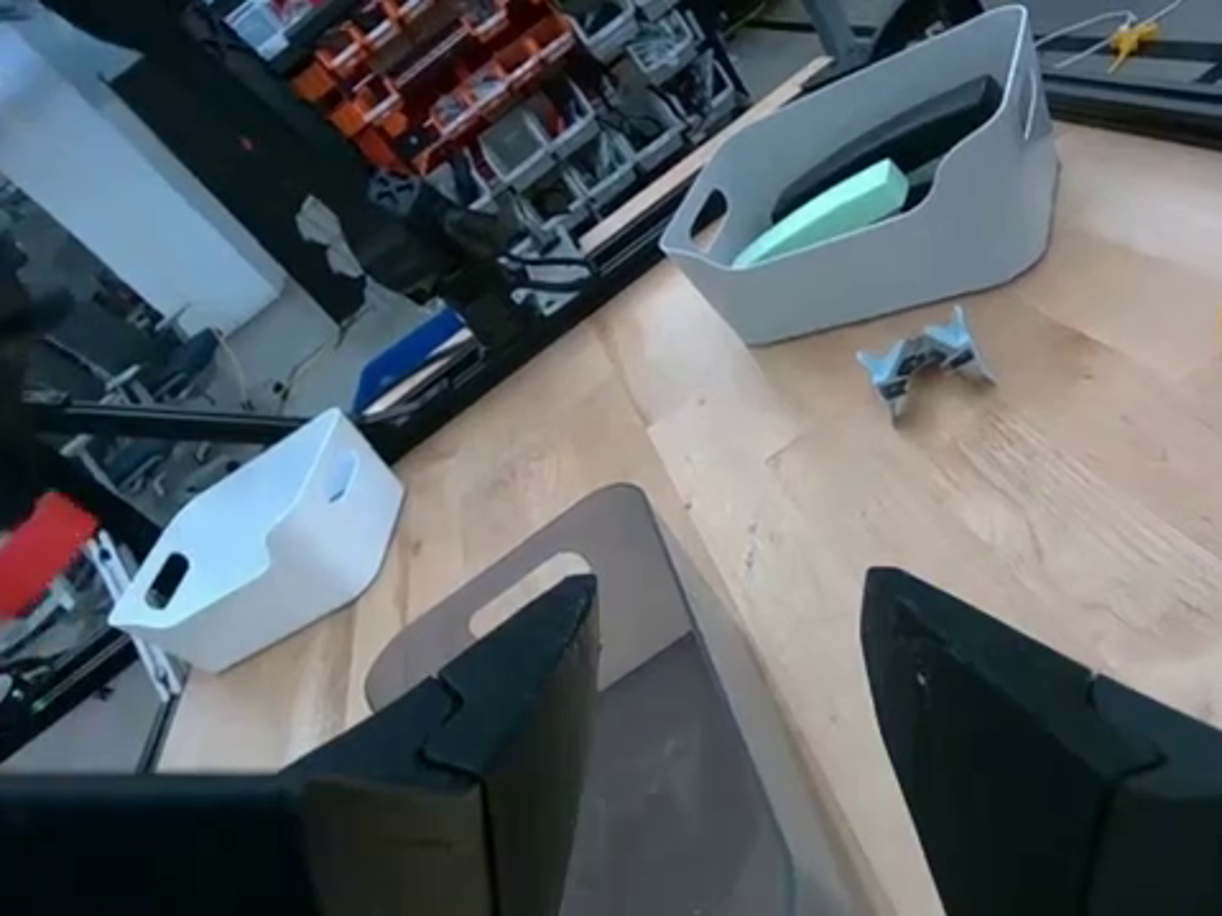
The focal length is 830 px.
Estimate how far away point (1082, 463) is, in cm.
30.8
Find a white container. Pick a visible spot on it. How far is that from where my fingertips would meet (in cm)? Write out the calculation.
Where the fingertips would meet: at (728, 605), depth: about 10.9 cm
White container: at (315, 496), depth: about 55.4 cm
Ahead = object depth - fingertip depth = 55.4 - 10.9 = 44.5 cm
Right of the fingertips: about -23.4 cm
Down from the fingertips: about 0.3 cm
Distance = sqrt(ahead^2 + right^2 + down^2) = sqrt(44.5^2 + (-23.4)^2 + 0.3^2) = 50.3 cm
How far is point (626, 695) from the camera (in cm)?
36.0
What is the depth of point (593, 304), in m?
0.688
